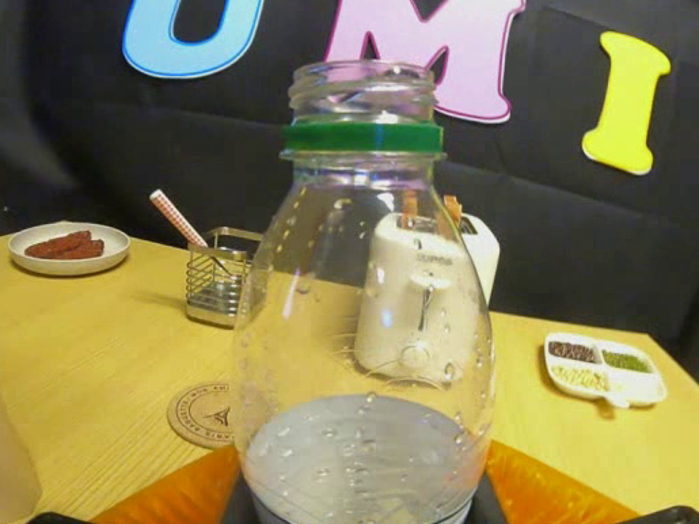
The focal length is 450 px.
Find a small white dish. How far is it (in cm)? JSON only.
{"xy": [98, 230], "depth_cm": 67.7}
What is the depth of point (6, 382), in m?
0.272
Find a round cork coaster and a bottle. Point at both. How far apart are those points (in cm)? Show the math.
Round cork coaster: pixel (200, 410), depth ≈ 29.8 cm
Bottle: pixel (363, 329), depth ≈ 8.4 cm
Offset across the image ≈ 16.9 cm
Depth offset = 29.8 - 8.4 = 21.4 cm
Total distance = sqrt(offset across the image^2 + depth offset^2) = sqrt(16.9^2 + 21.4^2) = 27.3 cm
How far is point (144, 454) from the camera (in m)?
0.241
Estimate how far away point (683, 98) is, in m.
0.606
